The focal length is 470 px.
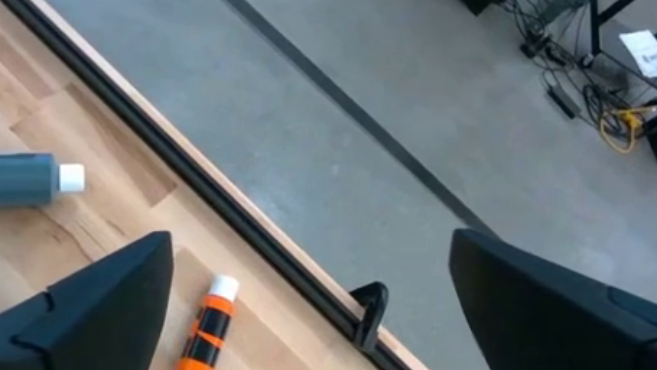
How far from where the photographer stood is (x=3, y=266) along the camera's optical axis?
40.2 centimetres

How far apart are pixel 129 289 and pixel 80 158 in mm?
462

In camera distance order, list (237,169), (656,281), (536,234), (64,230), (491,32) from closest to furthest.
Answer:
(64,230) → (237,169) → (536,234) → (656,281) → (491,32)

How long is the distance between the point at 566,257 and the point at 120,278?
228.1cm

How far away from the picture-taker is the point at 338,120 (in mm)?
1848

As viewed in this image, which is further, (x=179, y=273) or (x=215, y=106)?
(x=215, y=106)

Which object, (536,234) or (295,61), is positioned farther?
(536,234)

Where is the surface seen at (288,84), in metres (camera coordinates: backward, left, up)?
(-1.809, 0.160, 0.389)

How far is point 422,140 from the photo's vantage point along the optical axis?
2010 millimetres

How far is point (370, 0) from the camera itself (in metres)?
2.279

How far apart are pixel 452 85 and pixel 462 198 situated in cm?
60.0

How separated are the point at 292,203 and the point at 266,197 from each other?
9.4cm

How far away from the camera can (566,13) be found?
2860 millimetres

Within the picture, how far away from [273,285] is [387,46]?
1.850 m

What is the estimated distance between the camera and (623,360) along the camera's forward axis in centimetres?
6.8

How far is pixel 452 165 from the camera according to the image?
202.4 cm

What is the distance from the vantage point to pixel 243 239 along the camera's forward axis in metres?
0.523

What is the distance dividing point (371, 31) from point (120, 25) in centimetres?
112.2

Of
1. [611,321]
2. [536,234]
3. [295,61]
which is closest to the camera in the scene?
[611,321]

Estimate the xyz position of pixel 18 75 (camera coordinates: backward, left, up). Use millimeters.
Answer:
(-480, 342, 120)

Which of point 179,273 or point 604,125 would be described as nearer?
point 179,273

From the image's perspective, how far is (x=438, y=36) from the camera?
2.387 meters

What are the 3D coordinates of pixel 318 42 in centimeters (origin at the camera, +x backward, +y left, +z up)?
(-199.3, 4.7, 60.5)
